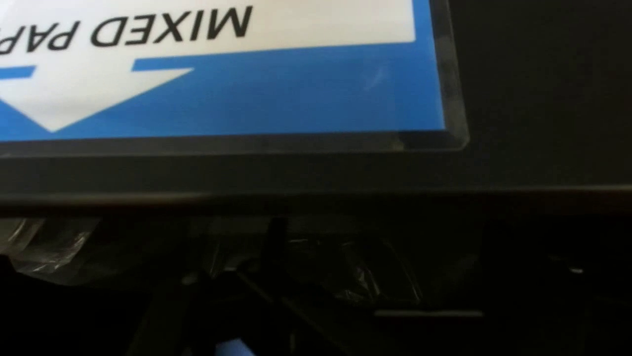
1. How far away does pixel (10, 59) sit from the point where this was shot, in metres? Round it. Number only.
0.16
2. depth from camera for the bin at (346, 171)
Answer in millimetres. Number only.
114
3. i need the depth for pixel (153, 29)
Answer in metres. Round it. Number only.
0.15
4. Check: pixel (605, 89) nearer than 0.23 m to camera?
Yes.
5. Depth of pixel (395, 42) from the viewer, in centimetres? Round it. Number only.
13
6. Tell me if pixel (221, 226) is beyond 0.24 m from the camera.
Yes.
